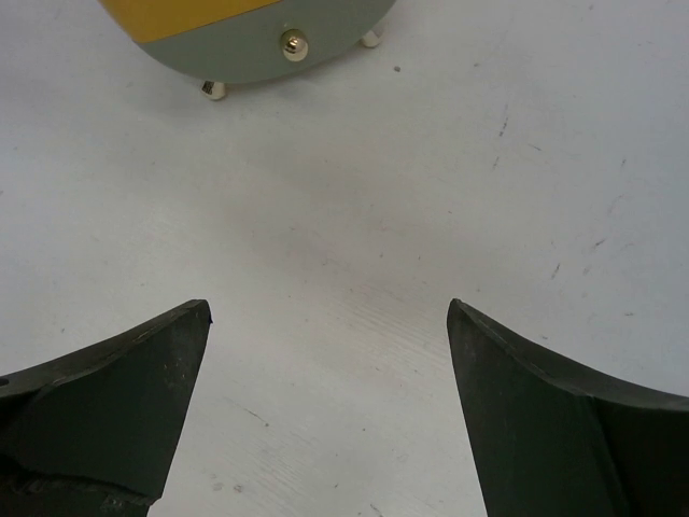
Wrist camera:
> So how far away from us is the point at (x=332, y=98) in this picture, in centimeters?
It's roughly 38.6 centimeters from the lens.
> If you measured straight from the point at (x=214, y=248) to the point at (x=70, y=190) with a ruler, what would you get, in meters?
Straight line: 0.146 meters.
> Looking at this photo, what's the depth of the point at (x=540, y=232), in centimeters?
I'd say 34.7 centimeters.
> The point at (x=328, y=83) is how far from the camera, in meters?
The depth is 0.390 meters.
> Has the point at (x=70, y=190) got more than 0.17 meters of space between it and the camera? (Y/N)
Y
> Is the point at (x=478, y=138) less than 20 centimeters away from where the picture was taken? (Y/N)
N
